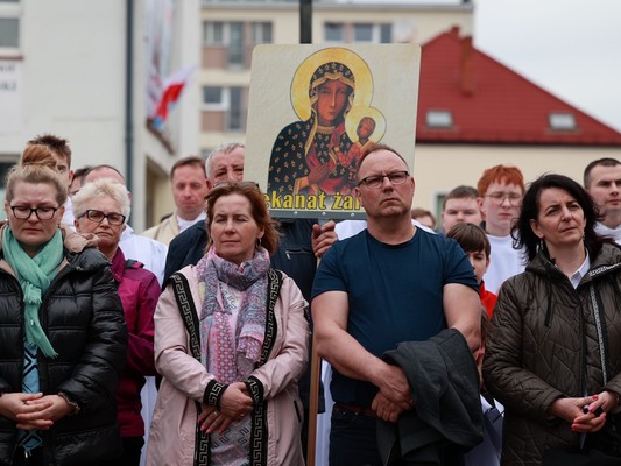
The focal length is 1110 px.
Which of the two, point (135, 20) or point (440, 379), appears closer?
point (440, 379)

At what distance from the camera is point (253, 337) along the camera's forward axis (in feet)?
17.3

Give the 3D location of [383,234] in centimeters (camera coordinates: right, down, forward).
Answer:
(36, 1, 543)

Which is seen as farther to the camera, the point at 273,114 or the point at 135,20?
the point at 135,20

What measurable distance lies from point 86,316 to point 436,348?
1.64 m

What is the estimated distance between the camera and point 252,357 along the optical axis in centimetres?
525

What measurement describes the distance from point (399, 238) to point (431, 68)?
3426 cm

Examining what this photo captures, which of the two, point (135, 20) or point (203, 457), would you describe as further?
point (135, 20)

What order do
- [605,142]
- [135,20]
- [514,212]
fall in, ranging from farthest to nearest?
[605,142] → [135,20] → [514,212]

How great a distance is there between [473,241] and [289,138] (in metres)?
1.39

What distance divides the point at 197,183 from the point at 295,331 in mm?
3461

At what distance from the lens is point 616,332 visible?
5.33 m

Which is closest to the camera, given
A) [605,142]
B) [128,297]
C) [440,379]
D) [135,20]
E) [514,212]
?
[440,379]

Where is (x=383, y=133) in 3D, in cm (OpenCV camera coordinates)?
(39, -54, 600)

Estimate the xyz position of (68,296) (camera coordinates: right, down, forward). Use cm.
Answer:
(-114, 30, 524)

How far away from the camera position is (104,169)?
739 cm

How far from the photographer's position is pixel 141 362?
5700 mm

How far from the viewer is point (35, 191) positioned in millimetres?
5348

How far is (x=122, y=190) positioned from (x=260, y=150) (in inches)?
33.4

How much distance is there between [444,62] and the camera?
39.4 metres

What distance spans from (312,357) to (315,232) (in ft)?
2.40

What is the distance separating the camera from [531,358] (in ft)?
17.7

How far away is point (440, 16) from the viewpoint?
46.8 metres
